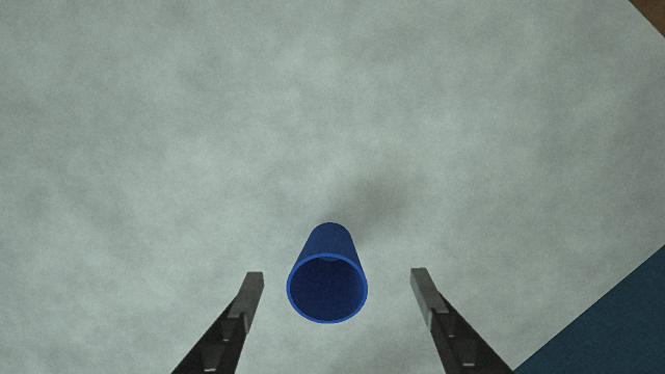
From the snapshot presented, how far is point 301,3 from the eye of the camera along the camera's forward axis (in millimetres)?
276

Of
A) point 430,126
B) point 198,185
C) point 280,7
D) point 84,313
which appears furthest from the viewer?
point 84,313

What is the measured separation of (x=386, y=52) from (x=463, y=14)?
7.4 cm

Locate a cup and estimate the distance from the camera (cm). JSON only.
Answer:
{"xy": [327, 277], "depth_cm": 31.8}

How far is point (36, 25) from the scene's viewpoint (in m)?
0.286

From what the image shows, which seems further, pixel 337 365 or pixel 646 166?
pixel 337 365

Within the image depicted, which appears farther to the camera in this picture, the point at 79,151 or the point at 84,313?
the point at 84,313

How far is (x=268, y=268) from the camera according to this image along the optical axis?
35.3 cm

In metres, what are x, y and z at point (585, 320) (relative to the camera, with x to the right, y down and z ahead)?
(0.460, 0.243, 0.569)

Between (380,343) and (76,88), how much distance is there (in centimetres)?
42.4

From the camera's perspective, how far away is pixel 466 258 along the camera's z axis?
0.343 meters

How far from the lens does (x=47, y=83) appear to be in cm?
30.1

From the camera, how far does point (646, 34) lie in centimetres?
27.6

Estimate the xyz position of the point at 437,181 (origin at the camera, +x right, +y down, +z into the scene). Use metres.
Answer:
(0.107, -0.006, 0.319)

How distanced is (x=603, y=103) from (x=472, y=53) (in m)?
0.134

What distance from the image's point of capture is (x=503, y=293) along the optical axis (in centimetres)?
35.4

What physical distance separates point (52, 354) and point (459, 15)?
60.4cm

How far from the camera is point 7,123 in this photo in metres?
0.313
